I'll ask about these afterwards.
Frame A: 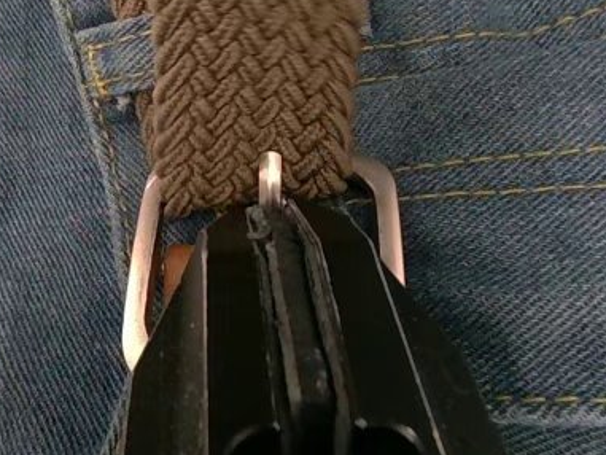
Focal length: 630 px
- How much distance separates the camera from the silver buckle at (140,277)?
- approx. 8.9 centimetres
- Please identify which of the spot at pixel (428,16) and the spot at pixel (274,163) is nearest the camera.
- the spot at pixel (274,163)
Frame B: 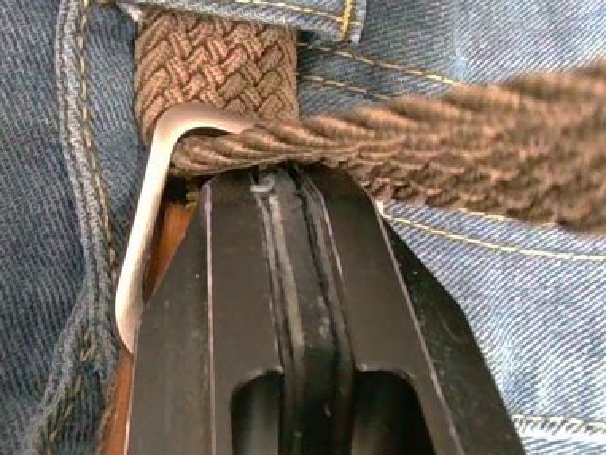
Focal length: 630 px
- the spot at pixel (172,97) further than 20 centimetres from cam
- no
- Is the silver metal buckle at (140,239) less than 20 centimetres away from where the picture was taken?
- yes
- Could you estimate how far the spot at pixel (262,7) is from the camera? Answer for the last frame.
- approx. 9.6 centimetres
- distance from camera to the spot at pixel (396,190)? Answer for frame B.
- approx. 8.4 centimetres
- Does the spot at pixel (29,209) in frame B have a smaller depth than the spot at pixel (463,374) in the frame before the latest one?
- no
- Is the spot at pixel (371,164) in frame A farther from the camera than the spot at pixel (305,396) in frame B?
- yes
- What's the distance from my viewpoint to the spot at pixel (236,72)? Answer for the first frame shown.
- approx. 8.2 centimetres
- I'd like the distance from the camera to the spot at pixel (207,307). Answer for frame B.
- approx. 6.2 centimetres
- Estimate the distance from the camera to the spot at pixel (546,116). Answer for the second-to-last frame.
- approx. 10.1 centimetres
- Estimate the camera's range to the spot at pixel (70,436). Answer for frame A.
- approx. 9.5 centimetres
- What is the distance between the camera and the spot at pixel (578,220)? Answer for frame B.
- approx. 7.0 centimetres
